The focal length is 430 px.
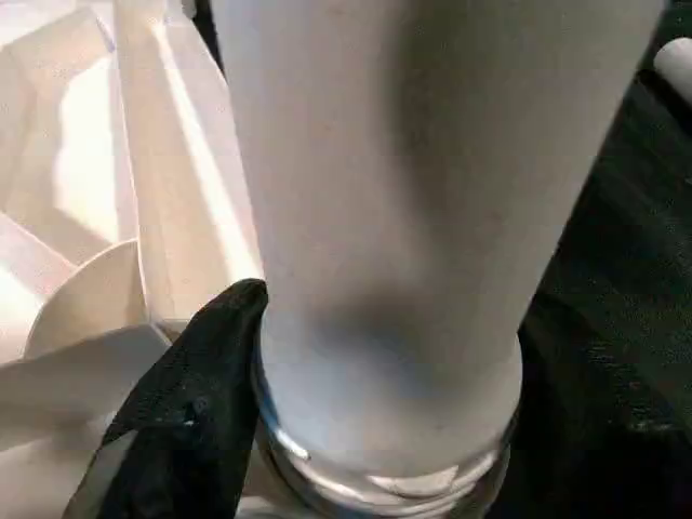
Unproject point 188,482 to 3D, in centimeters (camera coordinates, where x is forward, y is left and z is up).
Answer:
(6.3, 2.3, -3.3)

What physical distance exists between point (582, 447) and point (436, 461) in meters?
0.023

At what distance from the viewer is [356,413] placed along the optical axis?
7.0 cm

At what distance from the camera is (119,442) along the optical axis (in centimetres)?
6.0

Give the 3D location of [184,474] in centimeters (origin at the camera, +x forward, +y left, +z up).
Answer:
(6.2, 2.4, -3.2)

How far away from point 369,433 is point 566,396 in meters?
0.032

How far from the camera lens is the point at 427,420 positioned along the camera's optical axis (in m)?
0.070

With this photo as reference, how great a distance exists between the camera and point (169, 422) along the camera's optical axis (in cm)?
6.2

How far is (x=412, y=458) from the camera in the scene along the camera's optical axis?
2.86 inches

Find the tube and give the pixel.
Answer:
[411,216]

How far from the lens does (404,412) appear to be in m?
0.068

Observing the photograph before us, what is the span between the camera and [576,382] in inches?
2.67

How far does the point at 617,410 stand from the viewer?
0.063 m

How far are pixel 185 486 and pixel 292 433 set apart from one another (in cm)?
2.0

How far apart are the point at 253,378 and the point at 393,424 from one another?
0.089ft
